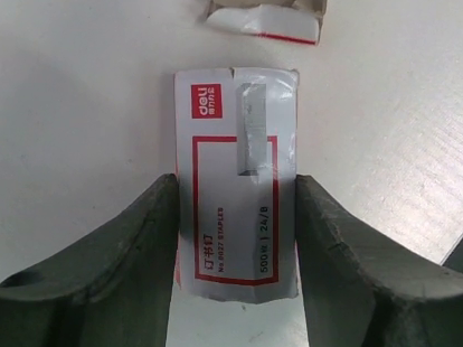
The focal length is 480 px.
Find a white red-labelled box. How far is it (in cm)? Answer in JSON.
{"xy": [234, 100], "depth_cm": 13.6}
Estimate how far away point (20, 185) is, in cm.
16.1
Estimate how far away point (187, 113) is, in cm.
14.0
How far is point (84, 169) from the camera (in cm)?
16.0
